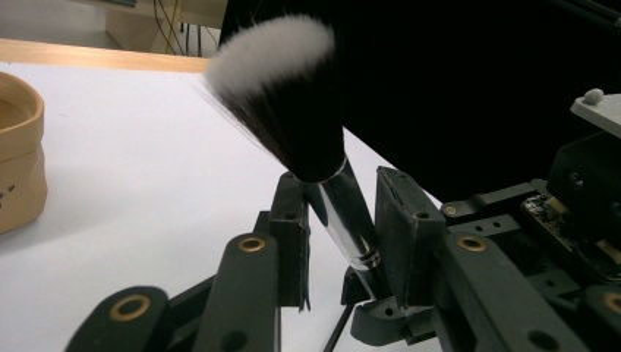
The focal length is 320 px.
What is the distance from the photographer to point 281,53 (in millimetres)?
67

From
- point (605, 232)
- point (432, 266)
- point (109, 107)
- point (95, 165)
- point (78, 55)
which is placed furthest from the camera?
point (78, 55)

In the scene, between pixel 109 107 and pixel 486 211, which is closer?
pixel 486 211

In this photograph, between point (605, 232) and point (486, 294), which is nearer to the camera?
point (486, 294)

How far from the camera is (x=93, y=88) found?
0.335 meters

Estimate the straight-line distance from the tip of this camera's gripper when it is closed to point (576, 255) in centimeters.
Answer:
10.7

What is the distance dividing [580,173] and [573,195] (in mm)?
12

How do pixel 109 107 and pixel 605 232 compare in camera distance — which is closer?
pixel 605 232

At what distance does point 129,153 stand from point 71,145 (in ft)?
0.141

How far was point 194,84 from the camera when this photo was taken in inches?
17.27

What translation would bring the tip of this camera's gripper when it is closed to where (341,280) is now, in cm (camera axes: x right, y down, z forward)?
(1.7, 8.4, 16.4)

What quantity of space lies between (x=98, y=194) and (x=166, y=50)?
1.531m

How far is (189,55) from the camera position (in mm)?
1720

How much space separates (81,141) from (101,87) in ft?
0.336

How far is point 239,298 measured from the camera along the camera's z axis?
56mm

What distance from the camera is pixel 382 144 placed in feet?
3.831

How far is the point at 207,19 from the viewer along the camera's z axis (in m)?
1.581

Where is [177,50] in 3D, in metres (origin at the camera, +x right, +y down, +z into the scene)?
(-0.673, -0.634, 1.599)

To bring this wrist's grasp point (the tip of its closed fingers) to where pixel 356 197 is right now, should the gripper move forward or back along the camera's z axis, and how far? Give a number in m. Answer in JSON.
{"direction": "back", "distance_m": 0.025}

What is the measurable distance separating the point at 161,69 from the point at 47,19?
174.7cm

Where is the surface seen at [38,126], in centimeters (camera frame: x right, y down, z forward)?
(-14.8, -2.7, 17.2)

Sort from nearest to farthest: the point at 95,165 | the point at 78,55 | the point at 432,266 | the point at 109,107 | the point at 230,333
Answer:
the point at 230,333 → the point at 432,266 → the point at 95,165 → the point at 109,107 → the point at 78,55

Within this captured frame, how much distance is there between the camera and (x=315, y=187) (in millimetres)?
83

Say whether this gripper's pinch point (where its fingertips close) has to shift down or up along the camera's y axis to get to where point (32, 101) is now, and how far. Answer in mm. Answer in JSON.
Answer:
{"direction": "up", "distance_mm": 50}

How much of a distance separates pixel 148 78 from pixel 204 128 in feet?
0.366

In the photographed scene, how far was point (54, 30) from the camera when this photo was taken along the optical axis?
5.217ft

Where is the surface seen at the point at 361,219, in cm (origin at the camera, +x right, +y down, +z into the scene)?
(1.4, 1.2, 9.1)
